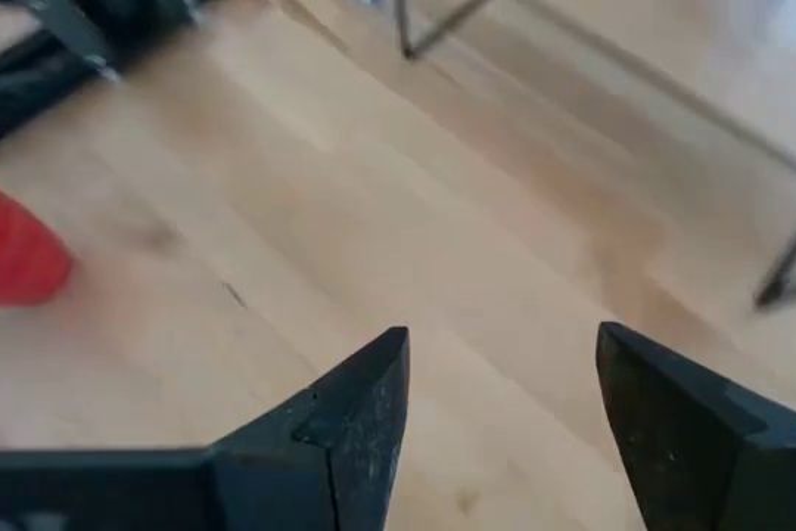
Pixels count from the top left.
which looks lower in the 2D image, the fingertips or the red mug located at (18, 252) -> The fingertips are lower in the 2D image.
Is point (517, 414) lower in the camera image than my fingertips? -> Yes.
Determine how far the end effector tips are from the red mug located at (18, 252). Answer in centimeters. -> Close to 41.0 centimetres.
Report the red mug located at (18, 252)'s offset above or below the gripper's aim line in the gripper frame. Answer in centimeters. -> It's 5.7 centimetres down.
